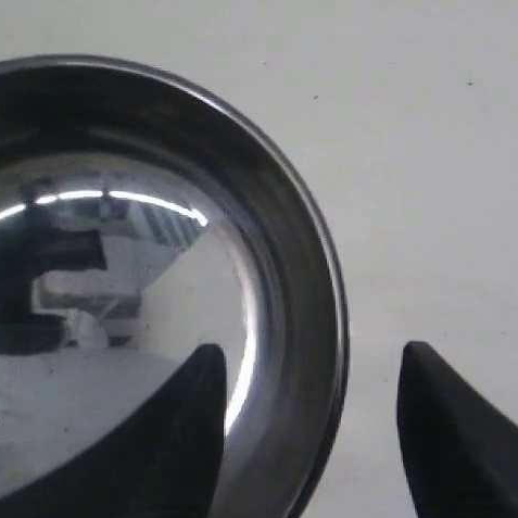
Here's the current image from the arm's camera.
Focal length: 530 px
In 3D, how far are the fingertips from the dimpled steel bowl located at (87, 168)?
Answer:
My estimate: 9.0 cm.
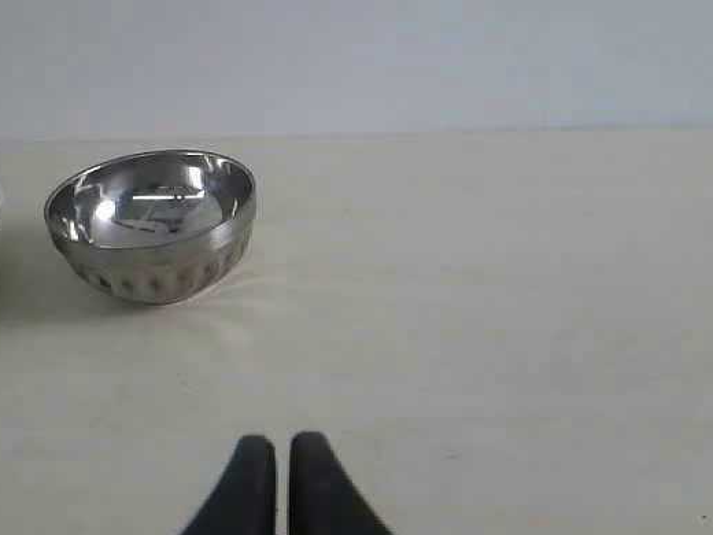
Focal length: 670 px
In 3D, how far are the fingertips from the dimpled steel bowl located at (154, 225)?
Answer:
My estimate: 37.6 cm.
